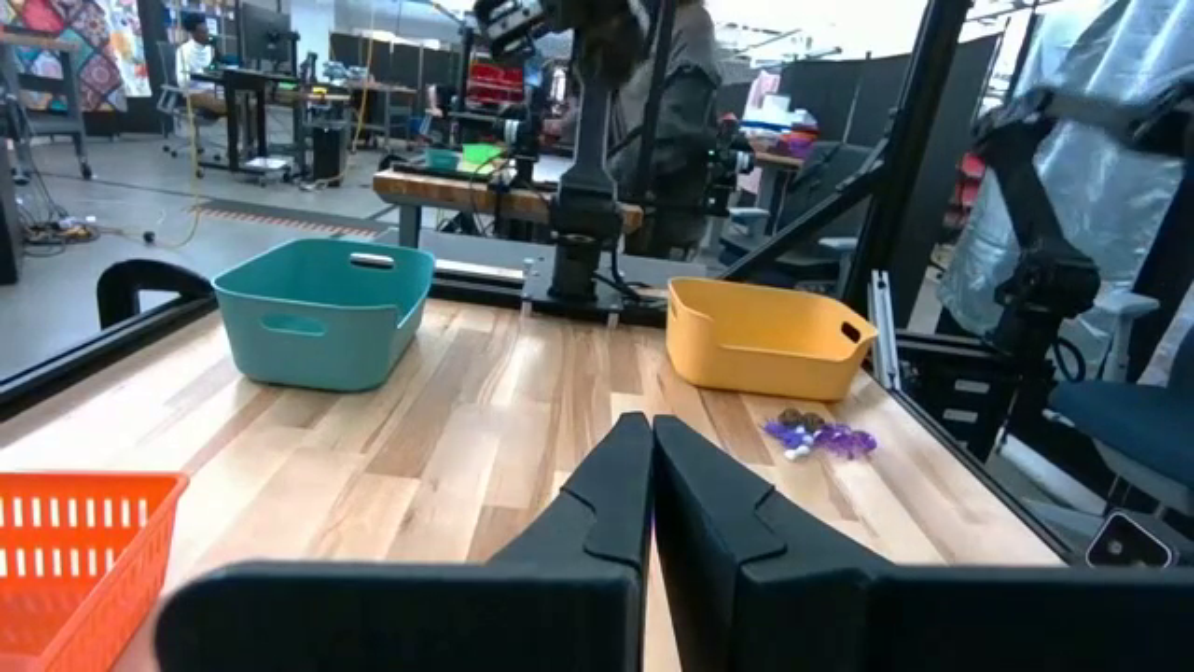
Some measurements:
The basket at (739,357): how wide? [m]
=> The real-world width of the basket at (739,357) is close to 0.201 m.
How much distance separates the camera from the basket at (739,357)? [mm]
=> From where the picture was taken, the basket at (739,357) is about 598 mm away.
